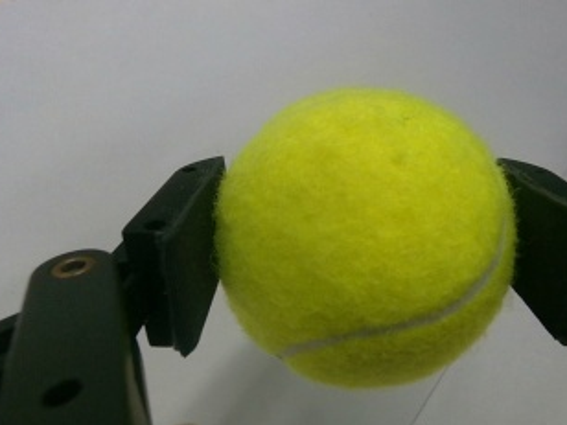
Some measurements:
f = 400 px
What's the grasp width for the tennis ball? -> 6.8 cm
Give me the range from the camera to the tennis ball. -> 7.7 cm
